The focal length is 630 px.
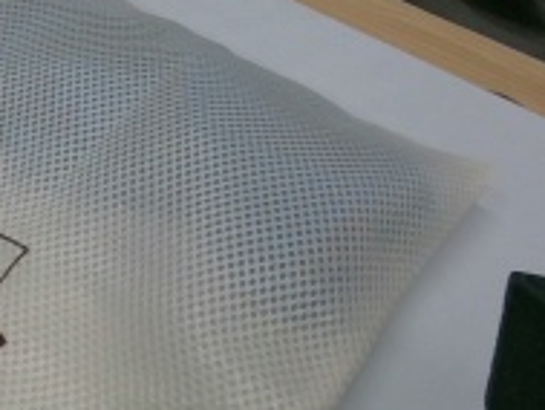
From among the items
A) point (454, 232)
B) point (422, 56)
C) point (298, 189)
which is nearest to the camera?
point (298, 189)

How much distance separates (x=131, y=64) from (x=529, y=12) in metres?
1.696

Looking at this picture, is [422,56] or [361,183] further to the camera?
[422,56]

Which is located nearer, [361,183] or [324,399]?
[324,399]

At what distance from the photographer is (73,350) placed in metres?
0.224

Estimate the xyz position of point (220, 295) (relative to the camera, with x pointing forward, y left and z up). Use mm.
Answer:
(235, 20, -34)

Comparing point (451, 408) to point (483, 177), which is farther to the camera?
point (483, 177)

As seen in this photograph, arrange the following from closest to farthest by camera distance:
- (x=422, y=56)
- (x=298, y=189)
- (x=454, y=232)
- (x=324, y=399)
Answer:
(x=324, y=399) < (x=298, y=189) < (x=454, y=232) < (x=422, y=56)

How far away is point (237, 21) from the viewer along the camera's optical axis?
1.390 feet

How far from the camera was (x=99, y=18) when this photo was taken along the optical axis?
0.322 m

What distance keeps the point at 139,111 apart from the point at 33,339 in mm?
113

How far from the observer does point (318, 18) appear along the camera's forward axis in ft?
1.459

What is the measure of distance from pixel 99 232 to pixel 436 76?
0.252m

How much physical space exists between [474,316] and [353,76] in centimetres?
17.5

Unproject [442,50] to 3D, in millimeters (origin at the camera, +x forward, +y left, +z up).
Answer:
(466, -112, 104)

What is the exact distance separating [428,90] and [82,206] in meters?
0.233

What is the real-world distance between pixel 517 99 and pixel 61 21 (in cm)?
28.9

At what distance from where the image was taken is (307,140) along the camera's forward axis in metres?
0.286

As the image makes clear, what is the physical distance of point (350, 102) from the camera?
381 millimetres

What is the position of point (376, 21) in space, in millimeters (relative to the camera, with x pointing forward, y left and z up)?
(482, -71, 130)

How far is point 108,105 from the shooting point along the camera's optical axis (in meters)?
0.284

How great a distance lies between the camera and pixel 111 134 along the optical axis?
27.5 cm

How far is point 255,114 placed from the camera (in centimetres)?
28.8
